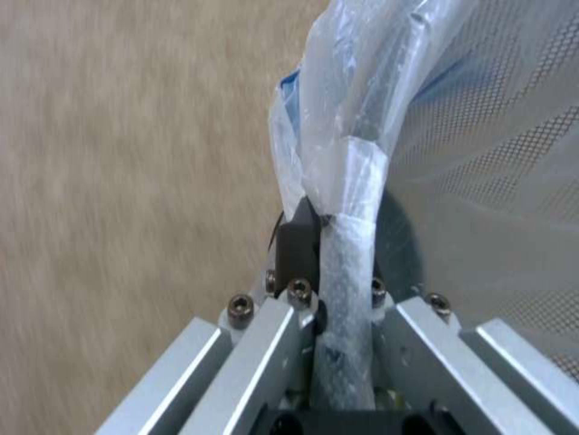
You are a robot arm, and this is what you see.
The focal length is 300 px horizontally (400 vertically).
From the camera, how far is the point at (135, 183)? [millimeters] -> 432 millimeters
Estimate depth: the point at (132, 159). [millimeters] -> 439 millimeters
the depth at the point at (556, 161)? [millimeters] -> 180 millimeters
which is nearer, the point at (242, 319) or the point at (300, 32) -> The point at (242, 319)
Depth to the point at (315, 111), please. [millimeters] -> 136 millimeters
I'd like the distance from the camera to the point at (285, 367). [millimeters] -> 88 millimeters
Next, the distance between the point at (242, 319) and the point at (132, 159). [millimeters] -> 418 millimeters
